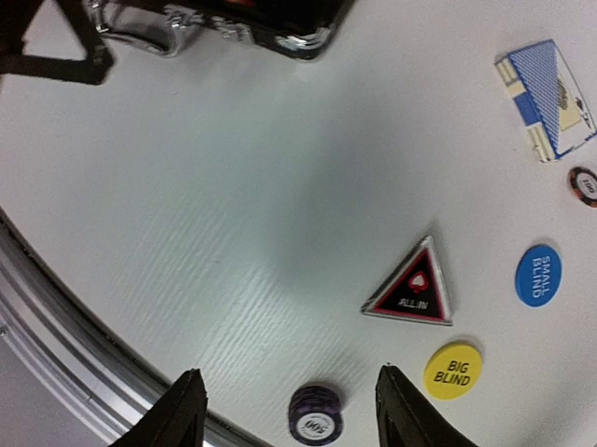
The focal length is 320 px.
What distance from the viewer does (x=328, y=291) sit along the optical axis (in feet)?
0.716

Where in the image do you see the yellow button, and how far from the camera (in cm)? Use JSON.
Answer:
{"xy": [452, 371], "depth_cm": 21.0}

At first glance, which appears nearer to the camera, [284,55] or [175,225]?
[284,55]

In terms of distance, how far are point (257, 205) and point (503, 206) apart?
0.603 feet

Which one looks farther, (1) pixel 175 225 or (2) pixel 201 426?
(1) pixel 175 225

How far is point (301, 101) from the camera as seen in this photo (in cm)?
21.4

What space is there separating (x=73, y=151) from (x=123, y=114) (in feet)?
0.195

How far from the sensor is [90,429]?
0.741 feet

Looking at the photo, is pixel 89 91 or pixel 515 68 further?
pixel 89 91

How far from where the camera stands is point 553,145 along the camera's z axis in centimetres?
18.2

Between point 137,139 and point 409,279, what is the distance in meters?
0.226

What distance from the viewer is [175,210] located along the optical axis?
223mm

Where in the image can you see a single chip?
(584,184)

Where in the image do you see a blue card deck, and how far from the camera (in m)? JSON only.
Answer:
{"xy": [550, 99], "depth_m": 0.179}

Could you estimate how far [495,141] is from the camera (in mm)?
205

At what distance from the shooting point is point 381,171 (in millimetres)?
212

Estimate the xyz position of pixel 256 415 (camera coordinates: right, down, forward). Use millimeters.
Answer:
(-28, 155, 227)

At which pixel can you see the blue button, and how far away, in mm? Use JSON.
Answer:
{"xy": [538, 275], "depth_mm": 202}

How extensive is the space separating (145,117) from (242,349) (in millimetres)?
192

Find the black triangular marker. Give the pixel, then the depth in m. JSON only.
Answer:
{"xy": [413, 289], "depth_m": 0.207}

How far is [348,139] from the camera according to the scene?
0.213 meters

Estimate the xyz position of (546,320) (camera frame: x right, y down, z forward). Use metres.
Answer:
(0.218, 0.083, 0.207)
